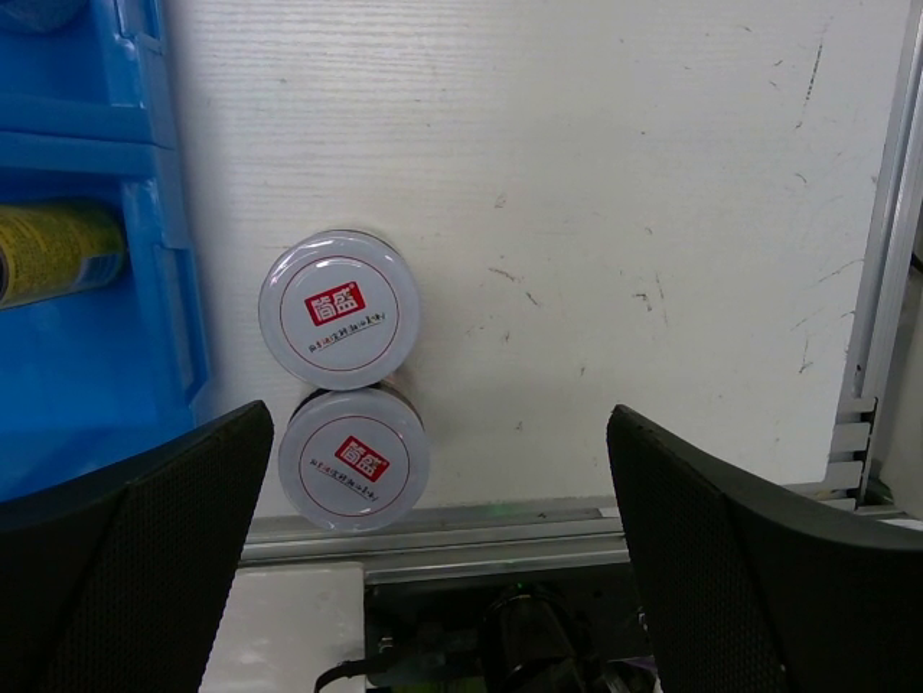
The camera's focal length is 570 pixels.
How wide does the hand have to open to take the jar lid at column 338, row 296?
approximately 6.0 centimeters
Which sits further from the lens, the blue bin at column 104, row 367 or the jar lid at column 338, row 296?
the blue bin
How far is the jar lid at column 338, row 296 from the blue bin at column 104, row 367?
approximately 16.5 centimeters
